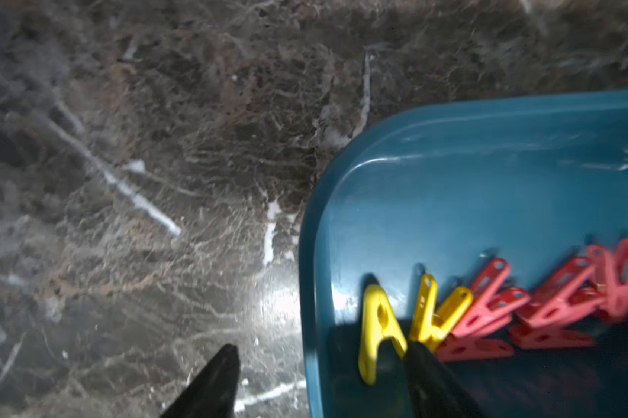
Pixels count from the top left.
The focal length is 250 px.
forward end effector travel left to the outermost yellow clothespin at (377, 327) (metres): 0.045
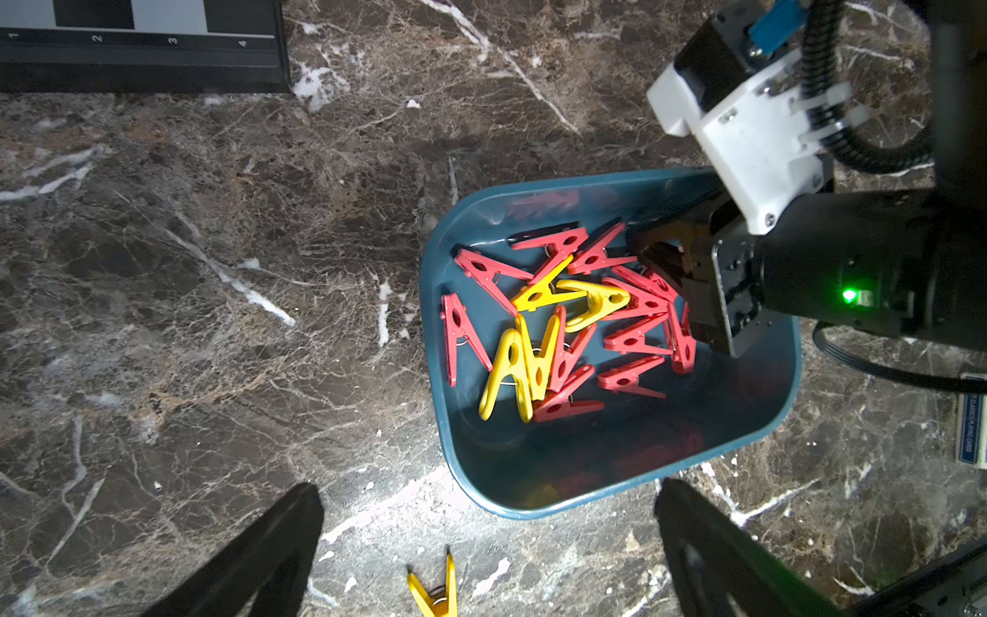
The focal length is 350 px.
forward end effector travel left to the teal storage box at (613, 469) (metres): 0.076
